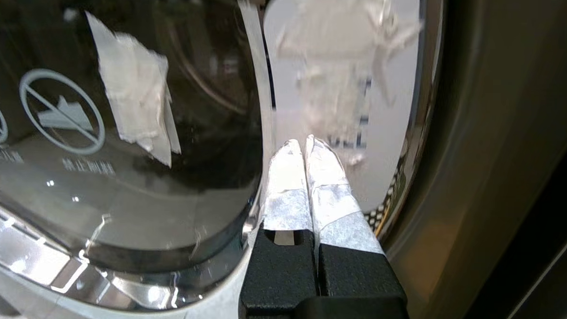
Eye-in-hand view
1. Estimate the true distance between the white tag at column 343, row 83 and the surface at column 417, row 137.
2.0 inches
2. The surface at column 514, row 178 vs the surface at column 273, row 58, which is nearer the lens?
The surface at column 273, row 58, it seems.
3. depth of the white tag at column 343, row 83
Maybe 5.4 inches.
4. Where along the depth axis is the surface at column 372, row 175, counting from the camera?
6.6 inches or so.
